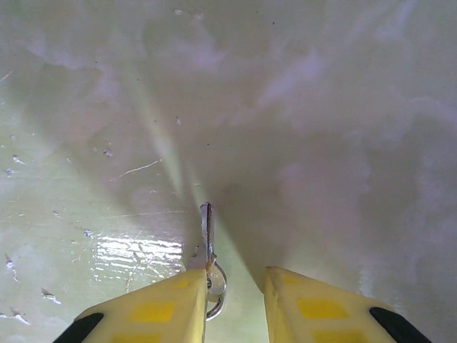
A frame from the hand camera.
Is the fingertip distance to the thin flat key near [207, 233] shorter than 30 millimeters? -> Yes
